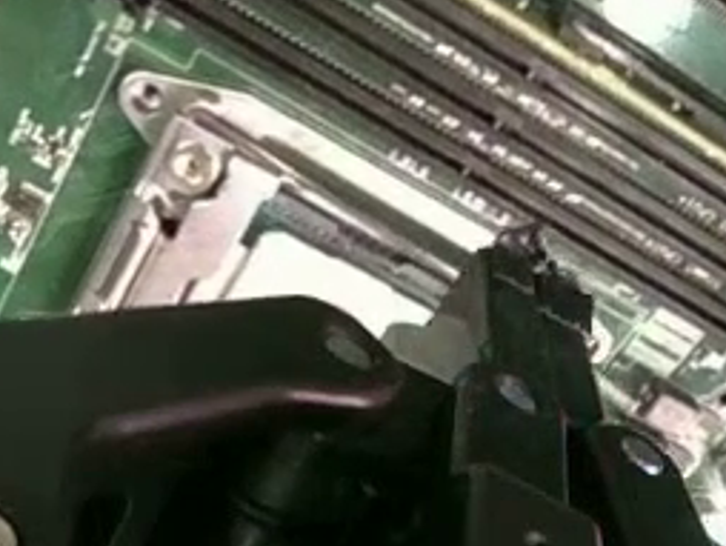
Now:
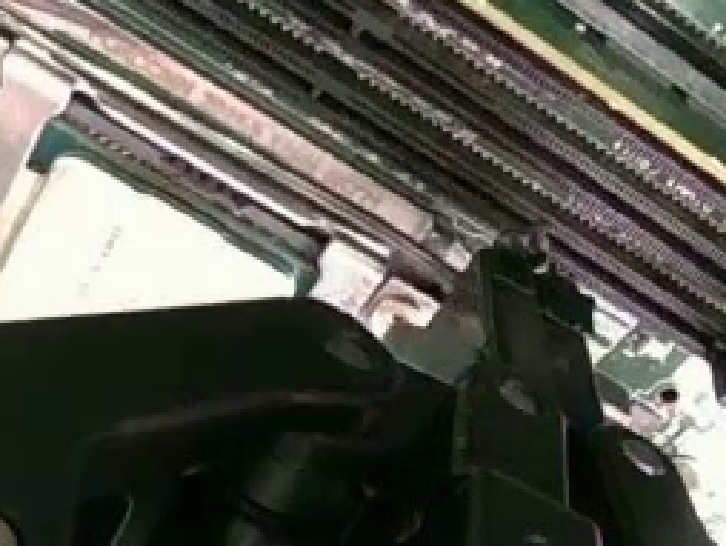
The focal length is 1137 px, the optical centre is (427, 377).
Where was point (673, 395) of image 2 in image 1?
out of view
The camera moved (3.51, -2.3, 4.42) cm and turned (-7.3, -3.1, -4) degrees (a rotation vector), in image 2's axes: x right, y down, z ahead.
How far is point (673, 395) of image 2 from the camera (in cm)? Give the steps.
Same point in image 1: out of view, so can't triangulate
Depth by eye ≈ 18.0 cm
